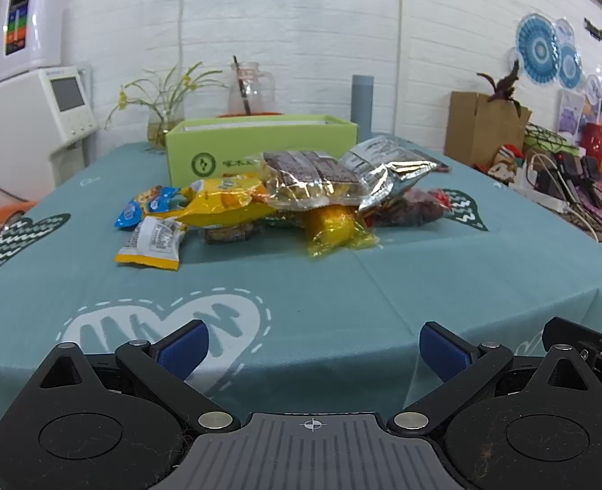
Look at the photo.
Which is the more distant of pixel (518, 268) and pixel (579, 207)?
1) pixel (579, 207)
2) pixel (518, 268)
1
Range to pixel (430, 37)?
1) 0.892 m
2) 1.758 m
1
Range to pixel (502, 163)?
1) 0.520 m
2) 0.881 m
2
